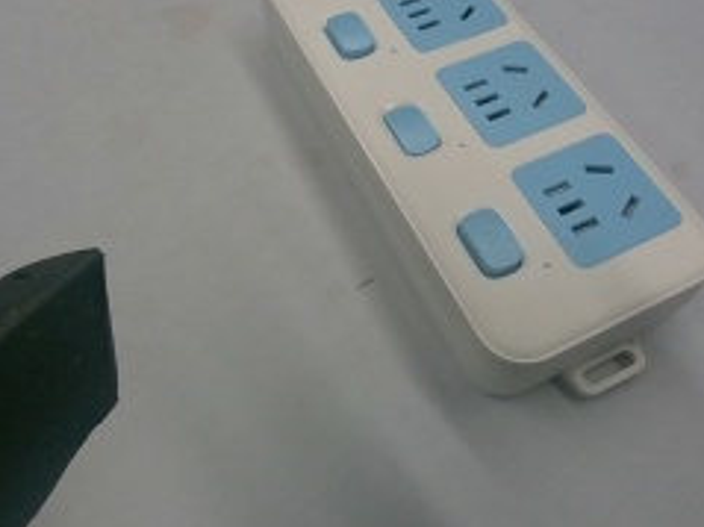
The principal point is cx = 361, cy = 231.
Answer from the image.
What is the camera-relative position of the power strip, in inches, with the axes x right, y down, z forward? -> (1.9, 0.2, 6.3)
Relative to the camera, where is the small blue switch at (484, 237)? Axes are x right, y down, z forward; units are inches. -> (1.2, 0.1, 6.3)
